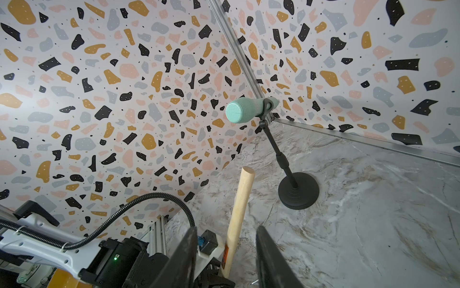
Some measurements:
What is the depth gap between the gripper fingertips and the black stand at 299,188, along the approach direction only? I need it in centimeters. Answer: 31 centimeters
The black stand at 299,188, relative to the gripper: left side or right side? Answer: Right
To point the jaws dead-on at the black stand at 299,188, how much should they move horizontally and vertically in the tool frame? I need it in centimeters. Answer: 21 centimeters to the right, 24 centimeters down
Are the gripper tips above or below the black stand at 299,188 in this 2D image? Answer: Below
